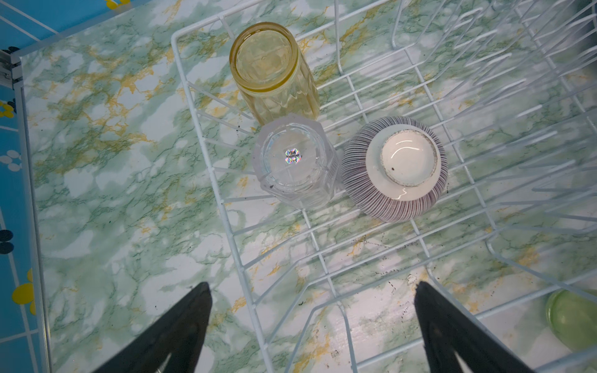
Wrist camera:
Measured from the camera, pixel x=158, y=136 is 30.7 cm away.
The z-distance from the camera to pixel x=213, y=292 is 27.0 cm.
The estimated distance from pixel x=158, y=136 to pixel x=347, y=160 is 27.9 cm.
